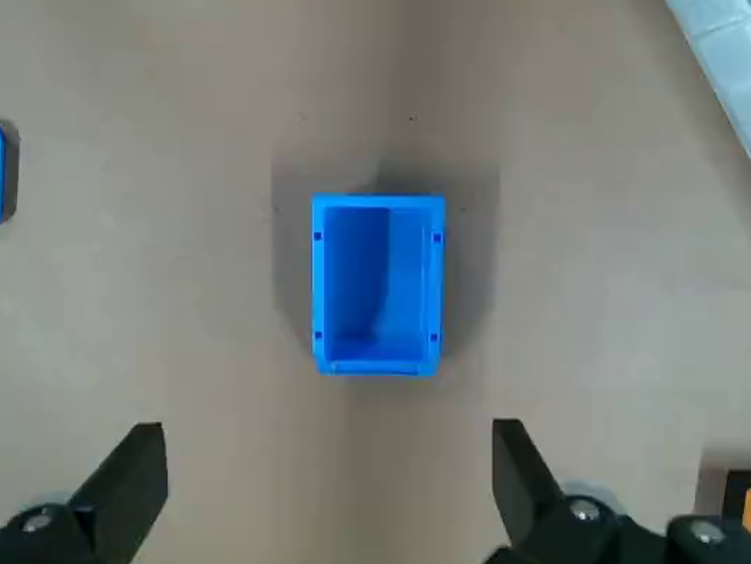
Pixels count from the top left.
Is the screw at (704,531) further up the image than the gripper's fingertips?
no

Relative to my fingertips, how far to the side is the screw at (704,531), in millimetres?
64 millimetres to the right

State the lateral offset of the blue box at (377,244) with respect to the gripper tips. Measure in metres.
0.020 metres to the right

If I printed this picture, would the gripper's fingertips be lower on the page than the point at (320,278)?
yes

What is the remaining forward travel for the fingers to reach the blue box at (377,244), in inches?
~15.7 inches

